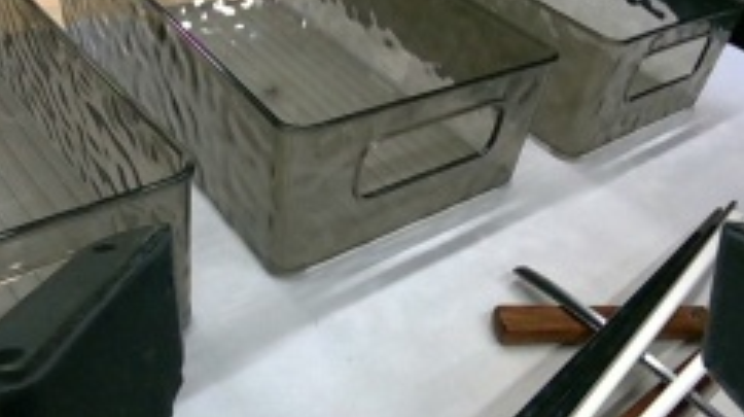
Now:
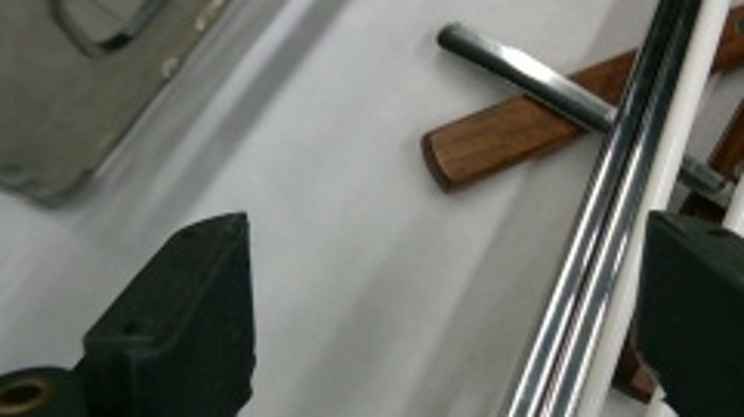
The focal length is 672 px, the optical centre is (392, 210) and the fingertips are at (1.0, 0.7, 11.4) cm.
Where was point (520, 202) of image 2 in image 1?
[544, 363]
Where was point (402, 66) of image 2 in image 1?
[489, 281]
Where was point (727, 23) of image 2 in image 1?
[682, 309]
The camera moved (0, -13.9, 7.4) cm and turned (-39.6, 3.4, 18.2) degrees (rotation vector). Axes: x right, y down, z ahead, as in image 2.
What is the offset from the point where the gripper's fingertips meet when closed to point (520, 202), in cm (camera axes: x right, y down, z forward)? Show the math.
In image 1: (544, 363)
Lens distortion: small
With the camera's turn undone = (544, 363) rotated by (39.6, -3.4, -18.2) degrees = (480, -178)
Parallax in y = -178 - 202 = -380 px
Pixels from centre = -178 - 210 = -388 px
Depth = (focal length · move down - pixels from centre · move ahead) / parallax = (672 · (-13.9) - (-388) · 7.4) / (-380) = (-9340.8 - (-2871.2)) / (-380) = -6469.6 / (-380) = 17.0 cm
Right of the camera = (x - centre x) · depth / focal length = (520 - 392) · 17.0 / 672 = 3.2 cm
Down from the camera = (y - centre y) · depth / focal length = (202 - 210) · 17.0 / 672 = -0.2 cm
Offset = (right, down, depth) - fingertips = (3.2, -0.2, 17.0) - (1.0, 0.7, 11.4) = (2.2, -0.9, 5.6) cm
Would the fingertips close on that exact spot? no
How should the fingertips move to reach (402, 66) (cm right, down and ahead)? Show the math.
In image 1: (489, 281)
Lens distortion: small
With the camera's turn undone = (489, 281) rotated by (39.6, -3.4, -18.2) degrees = (398, -263)
Parallax in y = -263 - 66 = -329 px
Pixels from centre = -263 - 210 = -473 px
Depth = (focal length · move down - pixels from centre · move ahead) / parallax = (672 · (-13.9) - (-473) · 7.4) / (-329) = (-9340.8 - (-3500.2)) / (-329) = -5840.6 / (-329) = 17.8 cm
Right of the camera = (x - centre x) · depth / focal length = (402 - 392) · 17.8 / 672 = 0.3 cm
Down from the camera = (y - centre y) · depth / focal length = (66 - 210) · 17.8 / 672 = -3.8 cm
Offset = (right, down, depth) - fingertips = (0.3, -3.8, 17.8) - (1.0, 0.7, 11.4) = (-0.7, -4.5, 6.4) cm
Would the fingertips close on that exact spot? no
